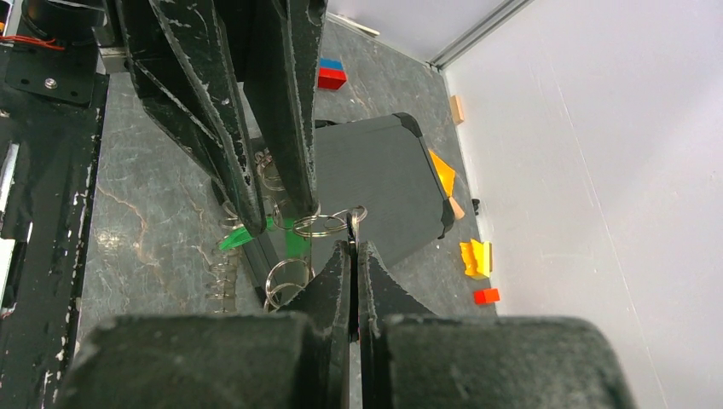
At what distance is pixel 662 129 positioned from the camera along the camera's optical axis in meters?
0.606

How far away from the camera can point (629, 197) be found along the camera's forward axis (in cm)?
63.1

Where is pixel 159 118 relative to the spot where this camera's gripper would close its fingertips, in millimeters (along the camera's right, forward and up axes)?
(-84, 6, 54)

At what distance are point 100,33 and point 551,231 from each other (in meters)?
0.765

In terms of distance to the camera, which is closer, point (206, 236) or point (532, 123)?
point (206, 236)

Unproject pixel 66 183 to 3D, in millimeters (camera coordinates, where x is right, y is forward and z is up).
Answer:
(-305, 379, 23)

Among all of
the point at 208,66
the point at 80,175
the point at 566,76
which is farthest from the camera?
the point at 566,76

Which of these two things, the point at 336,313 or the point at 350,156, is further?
the point at 350,156

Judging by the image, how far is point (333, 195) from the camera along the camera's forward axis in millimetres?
459

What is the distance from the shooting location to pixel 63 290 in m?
0.351

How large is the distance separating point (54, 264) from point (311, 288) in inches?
15.13

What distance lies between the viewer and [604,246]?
25.64 inches

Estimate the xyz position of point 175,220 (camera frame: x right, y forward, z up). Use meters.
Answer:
(-0.218, 0.434, -0.017)

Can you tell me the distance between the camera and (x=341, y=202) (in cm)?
46.4

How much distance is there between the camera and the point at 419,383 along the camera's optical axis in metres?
0.030

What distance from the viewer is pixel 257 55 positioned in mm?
155

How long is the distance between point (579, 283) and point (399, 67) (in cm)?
58.1

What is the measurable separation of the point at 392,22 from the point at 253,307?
0.725 metres

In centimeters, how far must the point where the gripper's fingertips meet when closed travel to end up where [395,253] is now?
35.9

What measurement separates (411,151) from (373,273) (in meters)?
0.495

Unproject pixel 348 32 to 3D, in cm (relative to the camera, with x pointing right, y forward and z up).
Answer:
(-2.4, 76.7, 36.2)

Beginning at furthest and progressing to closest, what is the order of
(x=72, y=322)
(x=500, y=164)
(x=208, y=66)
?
1. (x=500, y=164)
2. (x=72, y=322)
3. (x=208, y=66)

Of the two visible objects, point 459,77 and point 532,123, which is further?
point 459,77

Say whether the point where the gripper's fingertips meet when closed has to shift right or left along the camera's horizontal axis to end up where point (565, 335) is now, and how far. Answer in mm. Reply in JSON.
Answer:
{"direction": "right", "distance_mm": 20}

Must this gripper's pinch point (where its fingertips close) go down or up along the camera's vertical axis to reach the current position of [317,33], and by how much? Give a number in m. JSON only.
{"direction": "up", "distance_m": 0.081}

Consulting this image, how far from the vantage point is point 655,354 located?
57.9 centimetres

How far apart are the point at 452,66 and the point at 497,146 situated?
279mm
